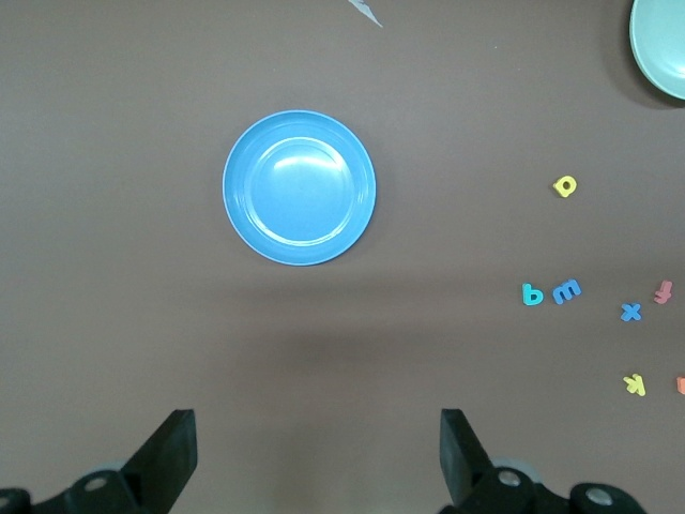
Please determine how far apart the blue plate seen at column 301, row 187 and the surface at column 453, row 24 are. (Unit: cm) roughly 28.4 cm
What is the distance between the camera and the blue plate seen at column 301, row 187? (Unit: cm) The camera is 55.1 cm from the blue plate seen at column 301, row 187.
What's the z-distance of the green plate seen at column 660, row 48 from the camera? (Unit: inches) It's 20.7 in away.
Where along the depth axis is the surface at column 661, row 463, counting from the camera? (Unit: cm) Approximately 62.4 cm.
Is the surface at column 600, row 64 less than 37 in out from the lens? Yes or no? yes
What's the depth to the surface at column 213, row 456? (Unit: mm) The depth is 621 mm.
